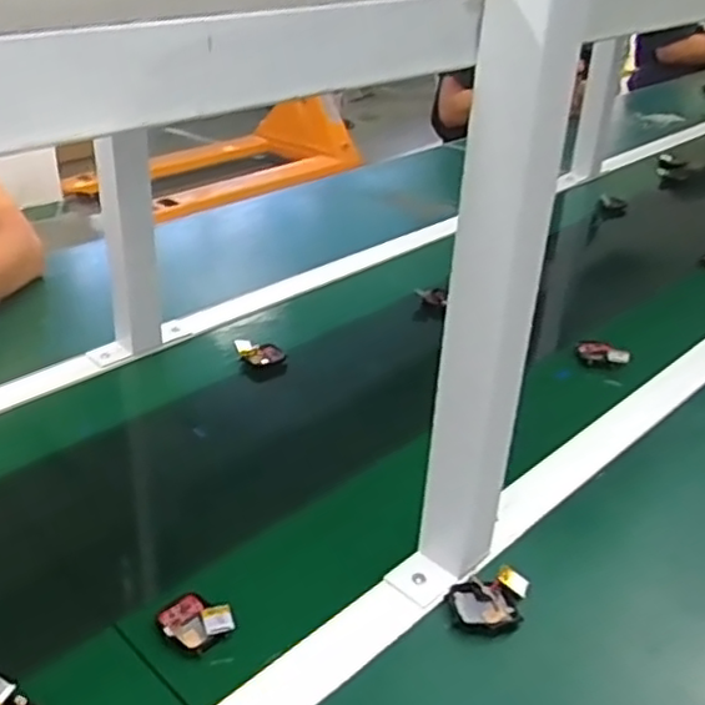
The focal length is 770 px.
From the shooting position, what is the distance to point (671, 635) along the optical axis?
54.9 centimetres

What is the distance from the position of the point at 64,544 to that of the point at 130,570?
0.102 m

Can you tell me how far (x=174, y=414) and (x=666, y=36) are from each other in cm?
182.5

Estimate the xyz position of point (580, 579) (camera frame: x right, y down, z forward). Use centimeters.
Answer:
(16.1, 16.2, 57.8)

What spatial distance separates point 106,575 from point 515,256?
85.9cm

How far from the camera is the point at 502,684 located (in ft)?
1.660

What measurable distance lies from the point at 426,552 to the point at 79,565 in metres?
0.675

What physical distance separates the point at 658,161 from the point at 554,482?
2.078 ft

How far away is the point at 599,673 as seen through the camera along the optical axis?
20.42 inches

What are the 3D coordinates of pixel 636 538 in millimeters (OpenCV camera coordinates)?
(215, 141, 621)

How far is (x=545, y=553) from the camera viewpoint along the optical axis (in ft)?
1.942

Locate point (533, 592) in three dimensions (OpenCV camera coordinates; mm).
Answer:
(125, 168, 565)

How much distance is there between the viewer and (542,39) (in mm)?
399

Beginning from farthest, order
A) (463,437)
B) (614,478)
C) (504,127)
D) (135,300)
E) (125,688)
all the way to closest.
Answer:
1. (135,300)
2. (614,478)
3. (463,437)
4. (125,688)
5. (504,127)

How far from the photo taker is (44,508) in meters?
1.072

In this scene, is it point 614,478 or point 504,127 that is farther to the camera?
point 614,478

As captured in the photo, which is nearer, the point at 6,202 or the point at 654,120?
the point at 6,202

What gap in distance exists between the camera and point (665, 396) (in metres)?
1.464

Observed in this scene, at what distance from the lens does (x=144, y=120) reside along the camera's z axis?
0.997 feet

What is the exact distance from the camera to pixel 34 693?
1.521 feet

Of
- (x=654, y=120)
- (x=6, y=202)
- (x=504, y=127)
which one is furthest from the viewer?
(x=654, y=120)

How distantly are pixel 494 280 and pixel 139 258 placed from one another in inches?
17.11

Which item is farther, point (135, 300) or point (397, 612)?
point (135, 300)
